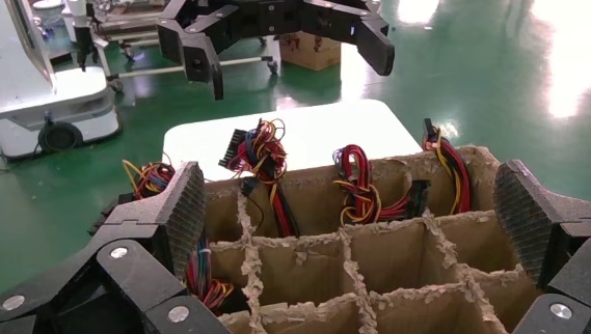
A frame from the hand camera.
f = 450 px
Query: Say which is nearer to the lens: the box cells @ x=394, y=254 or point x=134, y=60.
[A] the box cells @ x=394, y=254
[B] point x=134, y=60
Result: [A] the box cells @ x=394, y=254
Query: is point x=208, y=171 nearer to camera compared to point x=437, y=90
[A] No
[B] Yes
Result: [B] Yes
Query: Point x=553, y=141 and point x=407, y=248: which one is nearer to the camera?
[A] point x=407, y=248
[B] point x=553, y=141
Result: [A] point x=407, y=248
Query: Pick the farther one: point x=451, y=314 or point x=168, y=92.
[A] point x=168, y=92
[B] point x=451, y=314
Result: [A] point x=168, y=92
